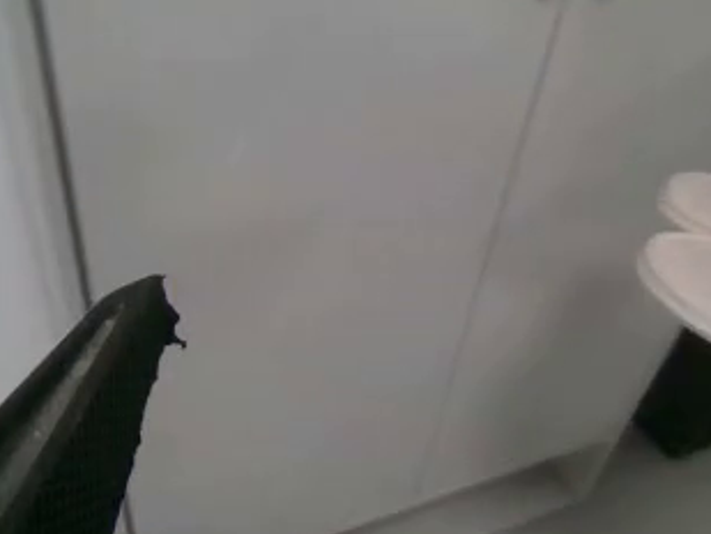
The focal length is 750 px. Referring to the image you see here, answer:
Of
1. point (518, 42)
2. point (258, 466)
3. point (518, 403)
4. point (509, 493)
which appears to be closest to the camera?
point (518, 42)

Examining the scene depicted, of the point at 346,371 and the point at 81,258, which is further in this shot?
the point at 346,371

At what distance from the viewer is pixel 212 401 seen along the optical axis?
329mm

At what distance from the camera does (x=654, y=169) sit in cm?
38.8

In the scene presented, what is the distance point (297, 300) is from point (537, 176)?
4.91 inches

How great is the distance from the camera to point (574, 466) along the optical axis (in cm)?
62.9

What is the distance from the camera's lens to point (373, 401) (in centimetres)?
39.0

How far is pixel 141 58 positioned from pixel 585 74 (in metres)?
0.187

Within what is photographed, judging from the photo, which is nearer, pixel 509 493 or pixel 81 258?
pixel 81 258

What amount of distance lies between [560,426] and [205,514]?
0.894 ft

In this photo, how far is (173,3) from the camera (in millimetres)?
220

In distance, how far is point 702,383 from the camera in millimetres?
676

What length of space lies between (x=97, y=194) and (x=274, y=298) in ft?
0.294

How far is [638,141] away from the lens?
368 mm

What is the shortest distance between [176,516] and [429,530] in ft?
0.840

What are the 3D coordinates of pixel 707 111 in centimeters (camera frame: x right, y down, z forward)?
(18.0, -7.9, 38.2)

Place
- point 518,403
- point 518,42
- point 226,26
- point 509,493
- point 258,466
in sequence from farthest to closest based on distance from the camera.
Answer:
1. point 509,493
2. point 518,403
3. point 258,466
4. point 518,42
5. point 226,26

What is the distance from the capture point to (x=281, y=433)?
369mm

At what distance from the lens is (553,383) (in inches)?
18.94

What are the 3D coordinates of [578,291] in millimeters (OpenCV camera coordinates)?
(128, 14, 424)

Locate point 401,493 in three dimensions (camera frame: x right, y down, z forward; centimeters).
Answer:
(3.0, 14.6, 47.1)

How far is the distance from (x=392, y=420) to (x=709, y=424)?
0.446m
